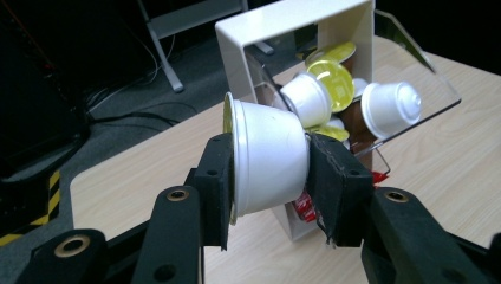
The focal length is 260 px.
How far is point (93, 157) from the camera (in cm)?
142.2
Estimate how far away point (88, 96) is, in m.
1.900
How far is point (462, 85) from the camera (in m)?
0.495
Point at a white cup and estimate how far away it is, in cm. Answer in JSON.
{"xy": [390, 103], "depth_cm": 21.0}
